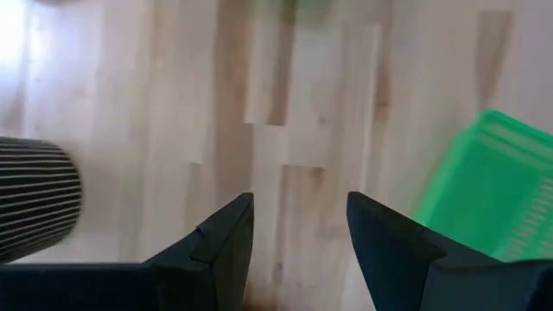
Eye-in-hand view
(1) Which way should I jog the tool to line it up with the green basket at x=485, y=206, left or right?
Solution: right
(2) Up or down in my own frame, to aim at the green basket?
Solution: down
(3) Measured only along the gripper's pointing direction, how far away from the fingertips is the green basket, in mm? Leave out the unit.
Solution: 153
